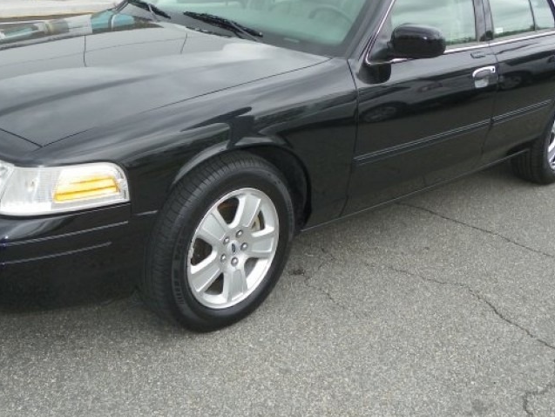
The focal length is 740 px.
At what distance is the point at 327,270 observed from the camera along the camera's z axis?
3.65 metres

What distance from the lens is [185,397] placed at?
2607mm

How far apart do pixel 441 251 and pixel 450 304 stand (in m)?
0.61

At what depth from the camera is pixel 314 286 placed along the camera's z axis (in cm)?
348

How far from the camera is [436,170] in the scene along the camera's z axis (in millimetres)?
3928

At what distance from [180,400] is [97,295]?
470 millimetres

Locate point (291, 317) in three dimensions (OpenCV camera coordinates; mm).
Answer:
(57, 463, 3196)

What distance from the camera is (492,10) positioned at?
13.6 ft

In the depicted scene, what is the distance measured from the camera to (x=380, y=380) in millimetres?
2809

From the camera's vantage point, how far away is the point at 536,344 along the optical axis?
3.16m

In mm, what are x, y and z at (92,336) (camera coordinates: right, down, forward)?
(-733, 507, 2905)

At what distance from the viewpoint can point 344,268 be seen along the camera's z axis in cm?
369

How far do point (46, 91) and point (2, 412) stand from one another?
1.14 m

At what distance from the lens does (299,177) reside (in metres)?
3.16

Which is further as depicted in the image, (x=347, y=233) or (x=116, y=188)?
(x=347, y=233)

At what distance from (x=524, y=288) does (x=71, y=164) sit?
230 centimetres

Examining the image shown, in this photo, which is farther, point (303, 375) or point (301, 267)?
point (301, 267)

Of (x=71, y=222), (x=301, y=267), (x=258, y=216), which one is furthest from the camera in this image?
(x=301, y=267)

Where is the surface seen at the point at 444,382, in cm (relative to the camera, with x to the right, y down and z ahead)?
(62, 64, 284)

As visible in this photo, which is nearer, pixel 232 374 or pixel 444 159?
pixel 232 374

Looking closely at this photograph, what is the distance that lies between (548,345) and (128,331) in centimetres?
172

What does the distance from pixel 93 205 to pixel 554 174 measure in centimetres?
366

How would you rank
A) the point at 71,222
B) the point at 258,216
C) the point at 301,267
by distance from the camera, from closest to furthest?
the point at 71,222, the point at 258,216, the point at 301,267
